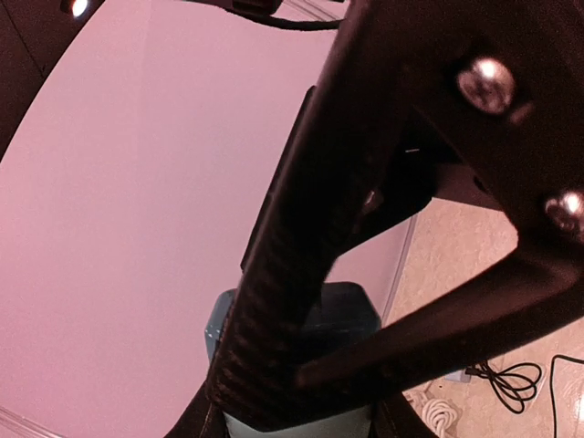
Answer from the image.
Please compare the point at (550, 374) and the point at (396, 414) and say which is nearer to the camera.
the point at (396, 414)
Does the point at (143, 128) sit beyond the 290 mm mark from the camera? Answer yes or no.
yes
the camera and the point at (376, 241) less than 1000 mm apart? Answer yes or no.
yes
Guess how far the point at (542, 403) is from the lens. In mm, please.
310 mm
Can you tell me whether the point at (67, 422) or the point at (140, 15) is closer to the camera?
the point at (67, 422)
